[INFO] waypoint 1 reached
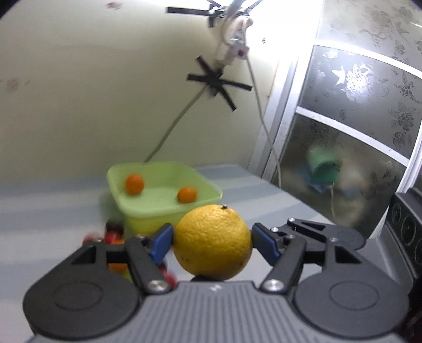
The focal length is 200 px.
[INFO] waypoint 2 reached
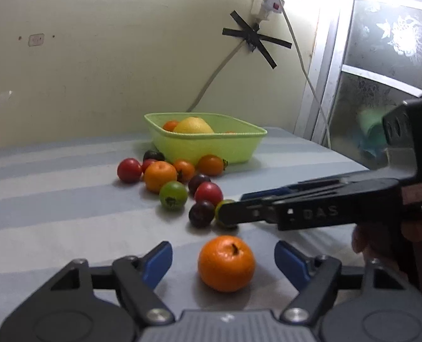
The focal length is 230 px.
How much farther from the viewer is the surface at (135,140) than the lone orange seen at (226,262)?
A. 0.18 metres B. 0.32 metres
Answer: B. 0.32 metres
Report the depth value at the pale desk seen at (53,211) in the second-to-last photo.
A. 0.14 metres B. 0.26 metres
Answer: B. 0.26 metres
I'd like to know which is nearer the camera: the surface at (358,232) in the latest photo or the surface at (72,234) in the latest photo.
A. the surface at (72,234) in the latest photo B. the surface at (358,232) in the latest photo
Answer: B. the surface at (358,232) in the latest photo
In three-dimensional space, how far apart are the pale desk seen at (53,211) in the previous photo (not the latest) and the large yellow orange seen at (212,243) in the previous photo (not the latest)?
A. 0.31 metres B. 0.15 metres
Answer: A. 0.31 metres
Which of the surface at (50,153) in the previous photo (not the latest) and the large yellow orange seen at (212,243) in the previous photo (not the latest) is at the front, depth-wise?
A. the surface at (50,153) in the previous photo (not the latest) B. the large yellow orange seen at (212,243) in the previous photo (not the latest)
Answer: B. the large yellow orange seen at (212,243) in the previous photo (not the latest)
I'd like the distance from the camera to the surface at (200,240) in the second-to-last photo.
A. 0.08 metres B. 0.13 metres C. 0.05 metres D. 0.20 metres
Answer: B. 0.13 metres
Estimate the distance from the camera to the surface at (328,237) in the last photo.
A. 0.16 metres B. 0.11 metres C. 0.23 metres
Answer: C. 0.23 metres
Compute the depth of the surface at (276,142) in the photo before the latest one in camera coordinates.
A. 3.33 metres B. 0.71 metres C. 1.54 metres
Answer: B. 0.71 metres
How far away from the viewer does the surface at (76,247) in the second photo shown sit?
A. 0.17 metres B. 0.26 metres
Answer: A. 0.17 metres
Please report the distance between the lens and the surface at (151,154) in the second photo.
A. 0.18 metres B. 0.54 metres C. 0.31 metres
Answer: C. 0.31 metres
